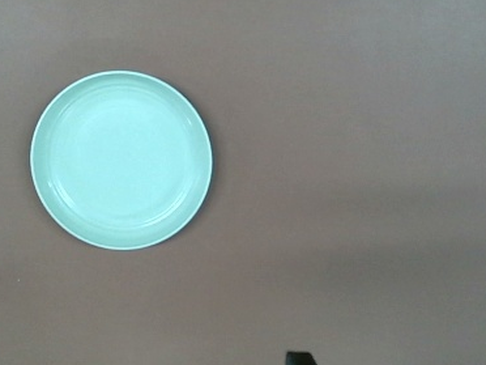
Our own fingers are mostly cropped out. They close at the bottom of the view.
You're looking through the wrist camera. How would you move to aim straight at the plate at (120, 157), in m? Number only. Count right and down as positive.

(-0.046, -0.035)

Robot self-check: advance 1 m in gripper direction; still short of the plate at (120, 157)?

no

